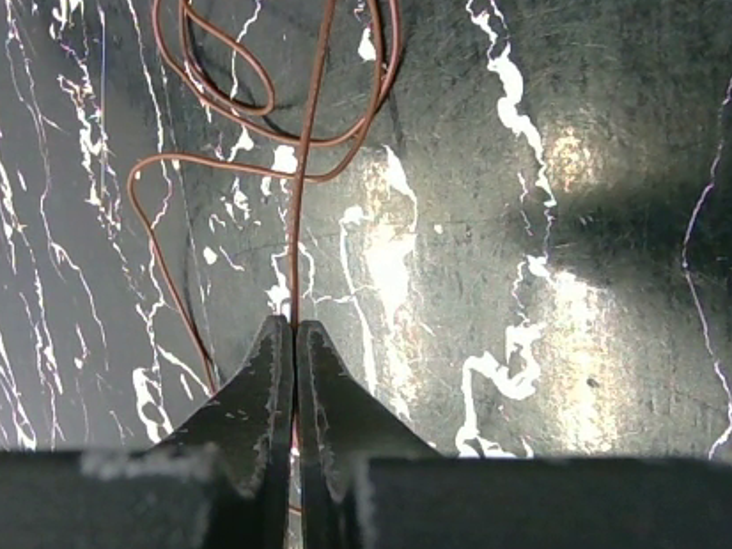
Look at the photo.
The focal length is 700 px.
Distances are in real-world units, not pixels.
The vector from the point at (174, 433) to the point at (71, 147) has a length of 24.2 centimeters.
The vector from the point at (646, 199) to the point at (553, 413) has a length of 5.9 centimeters.
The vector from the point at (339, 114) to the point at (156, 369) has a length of 15.5 centimeters.
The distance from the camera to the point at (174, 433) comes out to 8.4 centimeters.
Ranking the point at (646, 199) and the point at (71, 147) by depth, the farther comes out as the point at (71, 147).
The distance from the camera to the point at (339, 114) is 19.5 centimeters.
